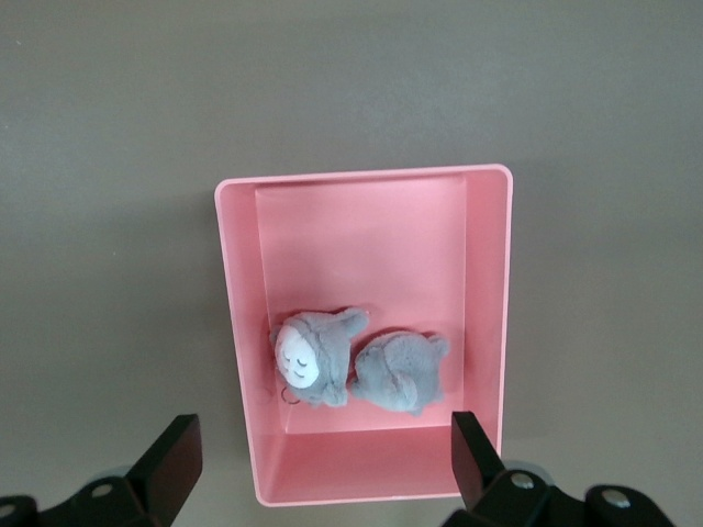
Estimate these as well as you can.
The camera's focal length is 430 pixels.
The range from the camera to the point at 646,198 is 17.5 inches.
The distance separating the point at 578,249 and the point at 647,139 is roughly 5.0 inches.
Seen from the camera, the point at 578,249 lies at a depth of 18.0 inches.
The point at 647,139 sits 16.9 inches from the camera.
